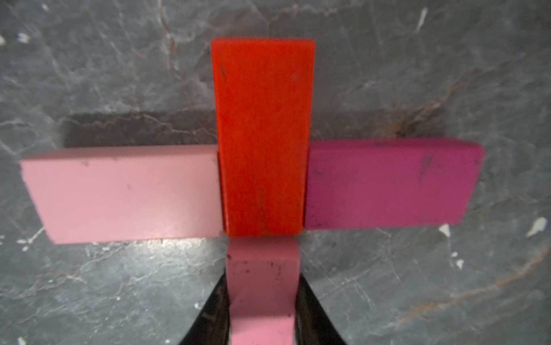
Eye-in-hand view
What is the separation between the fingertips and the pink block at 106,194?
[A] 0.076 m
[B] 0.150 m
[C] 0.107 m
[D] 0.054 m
A
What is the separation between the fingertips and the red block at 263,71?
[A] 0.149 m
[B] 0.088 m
B
